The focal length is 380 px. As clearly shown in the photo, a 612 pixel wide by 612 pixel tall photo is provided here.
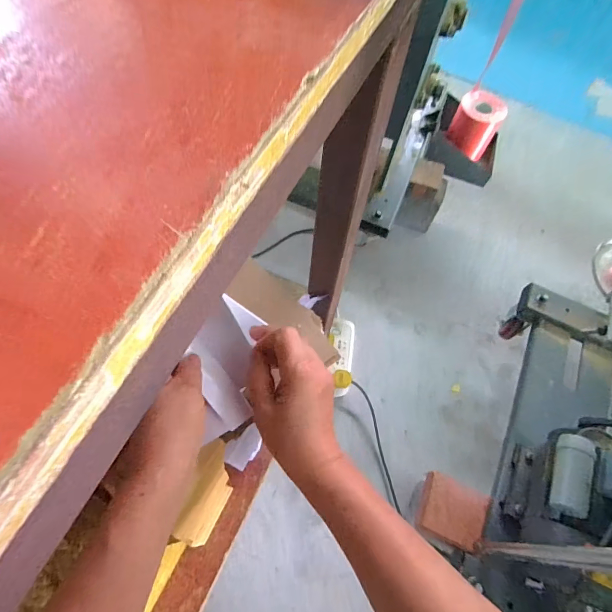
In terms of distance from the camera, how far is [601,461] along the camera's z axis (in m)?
0.564

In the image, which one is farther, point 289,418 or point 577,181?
point 577,181

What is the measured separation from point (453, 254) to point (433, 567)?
102.4cm

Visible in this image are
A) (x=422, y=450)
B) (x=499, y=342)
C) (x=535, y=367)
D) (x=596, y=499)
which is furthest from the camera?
(x=499, y=342)

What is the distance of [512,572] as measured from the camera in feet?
2.107

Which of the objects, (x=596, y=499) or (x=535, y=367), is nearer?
(x=596, y=499)

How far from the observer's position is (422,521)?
2.300 feet

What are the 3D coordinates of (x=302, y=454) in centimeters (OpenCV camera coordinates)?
(-0.3, 12.0, 31.1)

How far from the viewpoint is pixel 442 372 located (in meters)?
1.026

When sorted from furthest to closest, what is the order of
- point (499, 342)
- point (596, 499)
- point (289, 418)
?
1. point (499, 342)
2. point (596, 499)
3. point (289, 418)

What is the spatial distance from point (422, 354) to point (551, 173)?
2.929 ft

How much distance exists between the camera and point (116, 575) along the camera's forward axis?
0.235 metres

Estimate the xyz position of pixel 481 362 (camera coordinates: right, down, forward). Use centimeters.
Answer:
(47.1, 15.2, 103.4)

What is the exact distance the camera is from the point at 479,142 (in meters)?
1.042

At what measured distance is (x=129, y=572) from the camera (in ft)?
0.789

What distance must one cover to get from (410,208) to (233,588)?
1023mm

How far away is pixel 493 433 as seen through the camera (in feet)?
3.115

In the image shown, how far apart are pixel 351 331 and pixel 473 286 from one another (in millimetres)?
407

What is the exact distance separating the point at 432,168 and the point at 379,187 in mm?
204

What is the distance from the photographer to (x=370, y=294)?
1100 mm

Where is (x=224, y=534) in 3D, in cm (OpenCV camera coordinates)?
(-10.9, 30.3, 50.9)

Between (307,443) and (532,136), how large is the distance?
5.312 feet

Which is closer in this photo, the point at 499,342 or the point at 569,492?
the point at 569,492
